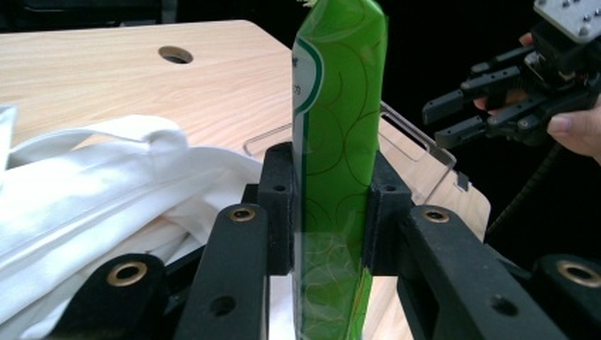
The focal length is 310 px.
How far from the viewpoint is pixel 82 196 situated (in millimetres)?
184

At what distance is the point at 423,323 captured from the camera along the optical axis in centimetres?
6.8

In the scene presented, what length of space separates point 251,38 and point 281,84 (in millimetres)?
147

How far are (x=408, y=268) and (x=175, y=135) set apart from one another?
16.4 cm

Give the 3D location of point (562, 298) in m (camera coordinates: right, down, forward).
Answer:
(0.049, 0.024, 0.058)

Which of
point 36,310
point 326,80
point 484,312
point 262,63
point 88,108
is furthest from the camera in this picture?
point 262,63

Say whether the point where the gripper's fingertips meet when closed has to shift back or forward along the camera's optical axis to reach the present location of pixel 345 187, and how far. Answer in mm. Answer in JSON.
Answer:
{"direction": "back", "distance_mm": 27}

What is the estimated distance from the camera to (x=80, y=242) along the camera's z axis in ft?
0.609

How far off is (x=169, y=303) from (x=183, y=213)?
7.86 inches

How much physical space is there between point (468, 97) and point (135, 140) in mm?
289

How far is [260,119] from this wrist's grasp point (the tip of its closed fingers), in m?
0.336

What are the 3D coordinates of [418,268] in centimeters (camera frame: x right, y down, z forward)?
(2.8, 2.3, 7.3)

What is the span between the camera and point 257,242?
0.066 metres

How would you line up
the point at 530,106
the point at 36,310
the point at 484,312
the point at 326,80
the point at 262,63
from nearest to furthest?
the point at 484,312 → the point at 326,80 → the point at 36,310 → the point at 530,106 → the point at 262,63

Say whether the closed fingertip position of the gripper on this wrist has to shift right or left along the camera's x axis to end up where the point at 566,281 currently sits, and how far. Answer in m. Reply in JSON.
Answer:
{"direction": "right", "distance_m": 0.042}

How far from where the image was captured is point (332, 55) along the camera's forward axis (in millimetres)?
73

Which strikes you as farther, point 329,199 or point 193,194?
point 193,194

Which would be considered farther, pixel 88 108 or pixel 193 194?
pixel 88 108

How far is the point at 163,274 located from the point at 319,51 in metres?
0.060

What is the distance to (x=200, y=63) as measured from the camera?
0.472m

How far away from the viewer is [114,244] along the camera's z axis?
19.9 centimetres

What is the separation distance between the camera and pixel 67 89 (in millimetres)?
336

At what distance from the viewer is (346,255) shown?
91mm

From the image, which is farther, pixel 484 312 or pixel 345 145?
pixel 345 145

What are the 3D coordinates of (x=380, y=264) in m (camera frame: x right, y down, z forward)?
(0.023, 0.027, 0.089)

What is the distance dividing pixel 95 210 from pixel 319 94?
0.591 feet

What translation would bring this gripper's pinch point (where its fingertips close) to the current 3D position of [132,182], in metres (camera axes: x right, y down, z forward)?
(-0.121, 0.006, 0.091)
